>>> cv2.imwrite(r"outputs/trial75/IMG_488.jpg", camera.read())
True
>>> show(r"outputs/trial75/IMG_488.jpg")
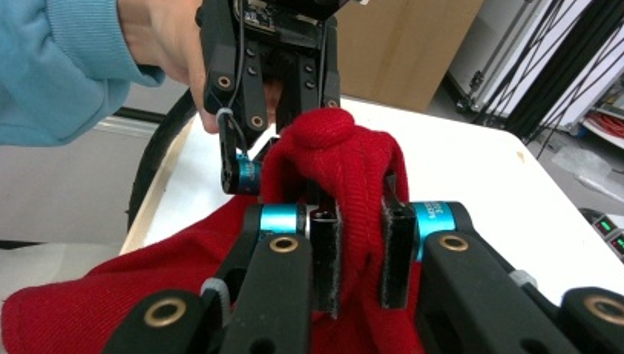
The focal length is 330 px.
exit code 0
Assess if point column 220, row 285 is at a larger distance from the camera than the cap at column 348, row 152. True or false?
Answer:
false
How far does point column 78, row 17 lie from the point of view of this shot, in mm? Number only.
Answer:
217
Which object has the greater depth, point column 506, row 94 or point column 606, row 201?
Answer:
point column 606, row 201
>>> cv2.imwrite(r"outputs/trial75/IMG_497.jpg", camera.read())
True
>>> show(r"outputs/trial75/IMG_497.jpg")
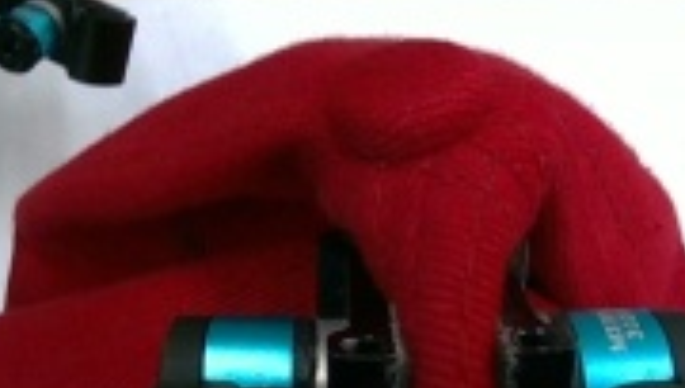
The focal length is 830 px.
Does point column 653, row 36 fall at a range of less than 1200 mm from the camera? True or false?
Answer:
true
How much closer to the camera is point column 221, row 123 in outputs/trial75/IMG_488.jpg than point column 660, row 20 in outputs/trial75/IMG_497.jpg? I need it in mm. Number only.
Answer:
353
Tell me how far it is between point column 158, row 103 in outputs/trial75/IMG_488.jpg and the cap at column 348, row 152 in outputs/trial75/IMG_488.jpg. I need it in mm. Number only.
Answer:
1685
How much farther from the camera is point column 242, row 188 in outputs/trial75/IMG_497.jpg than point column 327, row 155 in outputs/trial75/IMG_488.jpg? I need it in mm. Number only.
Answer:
39
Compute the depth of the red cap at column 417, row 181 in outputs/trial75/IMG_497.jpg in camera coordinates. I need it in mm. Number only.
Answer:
95
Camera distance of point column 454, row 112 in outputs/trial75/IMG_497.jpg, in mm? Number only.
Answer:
96
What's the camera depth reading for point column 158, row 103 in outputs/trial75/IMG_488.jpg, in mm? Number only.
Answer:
1570
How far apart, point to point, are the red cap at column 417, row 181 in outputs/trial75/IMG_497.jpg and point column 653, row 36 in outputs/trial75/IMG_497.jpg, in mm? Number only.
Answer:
432
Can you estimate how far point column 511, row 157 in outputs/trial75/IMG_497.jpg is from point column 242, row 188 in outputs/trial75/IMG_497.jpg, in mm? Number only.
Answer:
49
